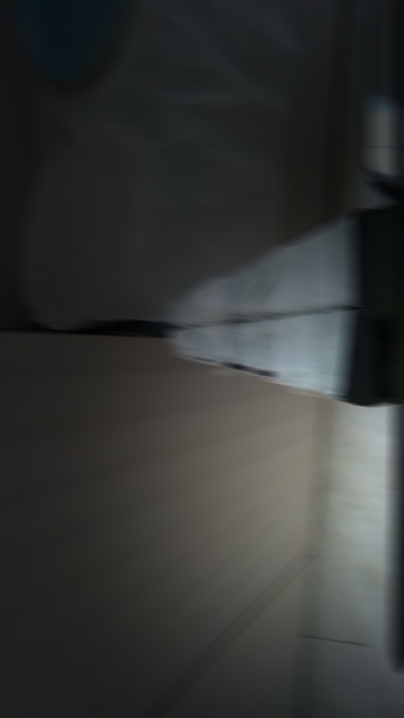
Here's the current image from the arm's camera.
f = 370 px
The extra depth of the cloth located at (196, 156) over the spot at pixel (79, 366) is 11 centimetres.
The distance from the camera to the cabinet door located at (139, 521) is 35 centimetres.
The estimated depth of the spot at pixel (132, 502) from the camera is 34 centimetres.
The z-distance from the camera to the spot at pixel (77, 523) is 29 centimetres.
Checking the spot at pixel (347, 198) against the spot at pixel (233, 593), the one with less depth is the spot at pixel (233, 593).
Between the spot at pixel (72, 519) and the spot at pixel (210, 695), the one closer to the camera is the spot at pixel (72, 519).
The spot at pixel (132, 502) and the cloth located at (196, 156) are 36 centimetres apart.
